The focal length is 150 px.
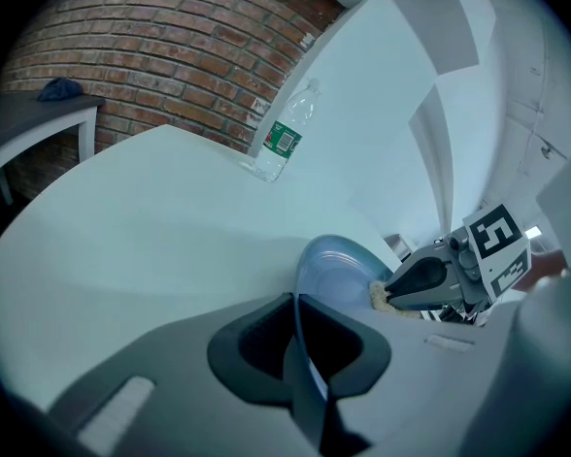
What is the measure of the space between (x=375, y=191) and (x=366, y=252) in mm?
878

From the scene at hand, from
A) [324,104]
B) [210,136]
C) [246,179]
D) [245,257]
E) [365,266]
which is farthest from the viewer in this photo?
[210,136]

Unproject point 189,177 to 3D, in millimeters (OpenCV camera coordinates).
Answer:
(-136, -72, 182)

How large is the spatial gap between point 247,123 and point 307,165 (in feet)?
0.93

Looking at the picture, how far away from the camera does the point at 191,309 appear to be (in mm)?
85

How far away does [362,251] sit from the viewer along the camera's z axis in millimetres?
208

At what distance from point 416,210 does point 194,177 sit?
5.991ft

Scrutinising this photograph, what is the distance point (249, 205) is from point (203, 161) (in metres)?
0.13

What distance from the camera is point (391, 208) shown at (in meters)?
1.07

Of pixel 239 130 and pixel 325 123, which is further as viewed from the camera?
pixel 239 130

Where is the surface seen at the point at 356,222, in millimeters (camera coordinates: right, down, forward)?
(250, -20, 480)

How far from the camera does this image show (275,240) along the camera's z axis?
0.19 metres

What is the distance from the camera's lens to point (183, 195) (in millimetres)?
152

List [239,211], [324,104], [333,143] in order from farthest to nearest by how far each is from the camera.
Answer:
[333,143]
[324,104]
[239,211]

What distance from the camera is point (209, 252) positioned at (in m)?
0.12

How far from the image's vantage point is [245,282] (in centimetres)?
12.4

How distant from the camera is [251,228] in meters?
0.18

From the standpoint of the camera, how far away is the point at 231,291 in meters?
0.11

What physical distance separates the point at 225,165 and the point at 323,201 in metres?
0.29

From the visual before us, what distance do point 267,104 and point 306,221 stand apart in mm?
479

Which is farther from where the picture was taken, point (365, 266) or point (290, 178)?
point (290, 178)

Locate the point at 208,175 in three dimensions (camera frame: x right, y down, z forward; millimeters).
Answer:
(-123, -84, 210)
